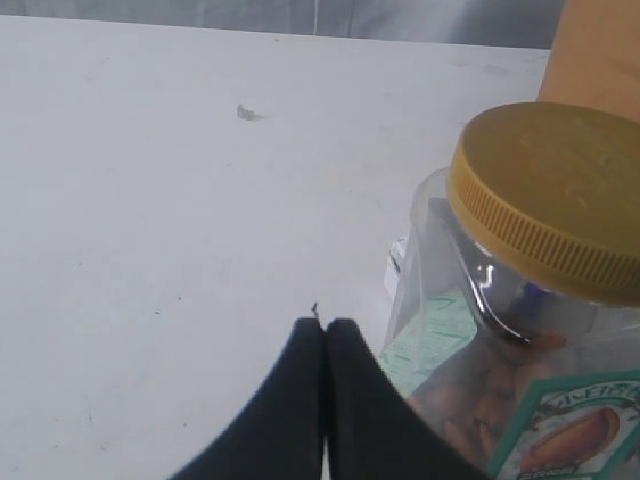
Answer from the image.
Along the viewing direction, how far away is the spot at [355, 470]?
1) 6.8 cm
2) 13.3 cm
1
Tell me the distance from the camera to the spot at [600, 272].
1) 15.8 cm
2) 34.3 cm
1
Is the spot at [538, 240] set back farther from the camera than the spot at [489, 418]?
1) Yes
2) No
2
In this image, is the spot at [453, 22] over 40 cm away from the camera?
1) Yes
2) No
1
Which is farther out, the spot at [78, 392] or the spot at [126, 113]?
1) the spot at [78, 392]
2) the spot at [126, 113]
2
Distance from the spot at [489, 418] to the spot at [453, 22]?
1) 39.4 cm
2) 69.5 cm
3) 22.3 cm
2
